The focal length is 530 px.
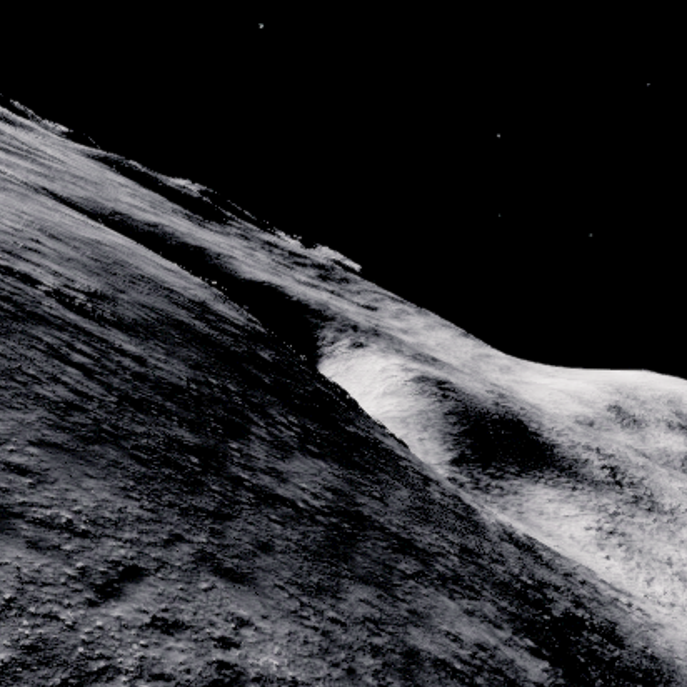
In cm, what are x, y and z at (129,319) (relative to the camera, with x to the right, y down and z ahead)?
(-805, -97, 2003)

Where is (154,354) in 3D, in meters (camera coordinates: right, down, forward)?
(-6.55, 0.31, 18.56)

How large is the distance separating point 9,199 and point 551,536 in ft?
206

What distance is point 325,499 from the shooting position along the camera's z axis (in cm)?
1766

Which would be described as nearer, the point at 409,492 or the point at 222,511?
the point at 222,511

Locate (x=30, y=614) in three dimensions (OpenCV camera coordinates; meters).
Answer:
(-3.90, 3.34, 7.00)

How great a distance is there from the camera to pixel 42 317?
1530 cm

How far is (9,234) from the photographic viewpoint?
2047 centimetres

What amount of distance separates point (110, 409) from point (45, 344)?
2742 mm

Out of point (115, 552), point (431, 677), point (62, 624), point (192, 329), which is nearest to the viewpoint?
point (62, 624)

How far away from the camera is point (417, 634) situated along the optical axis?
13875 millimetres

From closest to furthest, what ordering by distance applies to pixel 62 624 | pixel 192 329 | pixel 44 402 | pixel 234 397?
pixel 62 624 < pixel 44 402 < pixel 234 397 < pixel 192 329

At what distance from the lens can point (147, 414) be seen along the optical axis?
47.0 ft

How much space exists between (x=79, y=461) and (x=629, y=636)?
28.2 m

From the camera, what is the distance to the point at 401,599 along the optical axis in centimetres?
1501

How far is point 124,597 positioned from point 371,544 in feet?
32.4

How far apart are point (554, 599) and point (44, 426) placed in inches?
932

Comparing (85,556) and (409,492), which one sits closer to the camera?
(85,556)

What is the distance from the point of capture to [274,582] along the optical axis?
1147 cm

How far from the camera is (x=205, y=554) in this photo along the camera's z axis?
10.7m

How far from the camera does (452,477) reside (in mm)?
67572

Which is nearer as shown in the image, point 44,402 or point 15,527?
point 15,527

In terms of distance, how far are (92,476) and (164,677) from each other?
4227 millimetres
